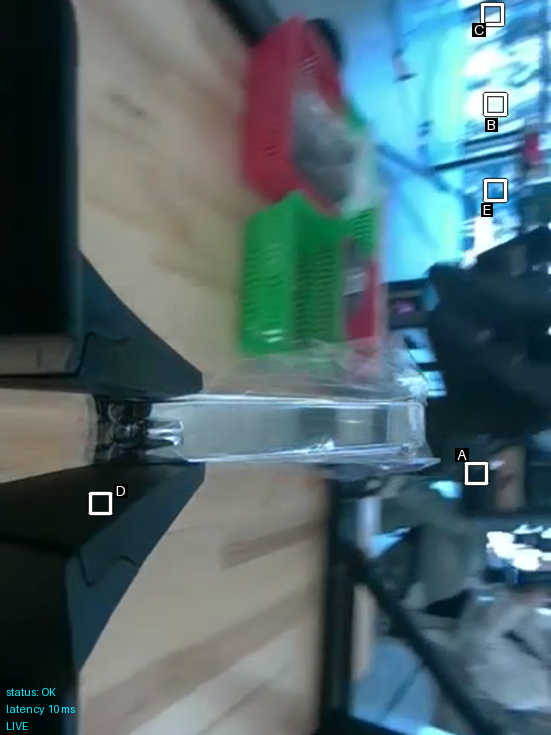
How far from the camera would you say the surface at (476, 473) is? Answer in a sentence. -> It's 0.26 m away.
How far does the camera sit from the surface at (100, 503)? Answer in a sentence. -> Its depth is about 0.07 m.
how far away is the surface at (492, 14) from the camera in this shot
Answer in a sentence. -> Its depth is about 4.34 m.
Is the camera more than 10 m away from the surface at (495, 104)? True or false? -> false
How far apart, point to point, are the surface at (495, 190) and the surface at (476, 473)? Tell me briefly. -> roughly 4.55 m
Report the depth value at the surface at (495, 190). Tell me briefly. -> Estimated at 4.19 m.
